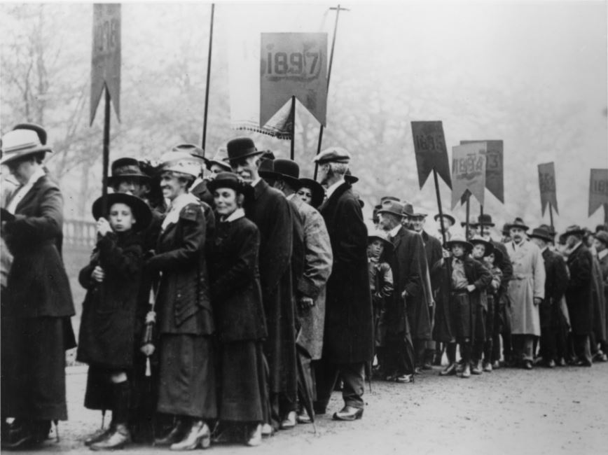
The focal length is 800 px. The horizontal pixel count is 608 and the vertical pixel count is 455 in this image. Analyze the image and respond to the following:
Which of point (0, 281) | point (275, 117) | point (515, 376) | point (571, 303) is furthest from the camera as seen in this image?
point (571, 303)

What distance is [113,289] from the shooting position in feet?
18.9

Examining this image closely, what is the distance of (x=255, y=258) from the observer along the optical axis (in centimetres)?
624

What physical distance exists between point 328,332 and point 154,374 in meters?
2.00

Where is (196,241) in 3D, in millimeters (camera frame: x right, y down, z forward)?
(-801, 102, 5949)

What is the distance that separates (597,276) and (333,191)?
8.04 metres

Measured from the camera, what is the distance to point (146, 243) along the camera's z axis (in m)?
6.16

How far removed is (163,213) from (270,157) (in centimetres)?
163

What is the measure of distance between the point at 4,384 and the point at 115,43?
107 inches

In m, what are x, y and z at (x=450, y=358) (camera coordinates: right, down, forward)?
(2.09, 1.87, 11.41)

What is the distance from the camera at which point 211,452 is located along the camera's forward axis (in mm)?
5836

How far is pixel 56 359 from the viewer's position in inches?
222

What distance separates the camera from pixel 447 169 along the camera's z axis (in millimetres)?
10883

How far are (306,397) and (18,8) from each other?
14.4ft

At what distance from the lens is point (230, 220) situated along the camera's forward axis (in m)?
6.26

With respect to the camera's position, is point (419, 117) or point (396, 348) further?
point (419, 117)

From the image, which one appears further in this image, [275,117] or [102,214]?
[275,117]

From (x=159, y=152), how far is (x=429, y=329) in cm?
570

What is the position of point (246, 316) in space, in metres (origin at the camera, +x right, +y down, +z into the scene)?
(-0.44, 0.69, 6.19)

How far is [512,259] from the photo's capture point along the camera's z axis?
13.0 metres

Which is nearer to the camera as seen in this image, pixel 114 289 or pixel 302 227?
pixel 114 289

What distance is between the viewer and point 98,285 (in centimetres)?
574

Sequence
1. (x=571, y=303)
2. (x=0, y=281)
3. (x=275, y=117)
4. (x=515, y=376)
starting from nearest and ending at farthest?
1. (x=0, y=281)
2. (x=275, y=117)
3. (x=515, y=376)
4. (x=571, y=303)
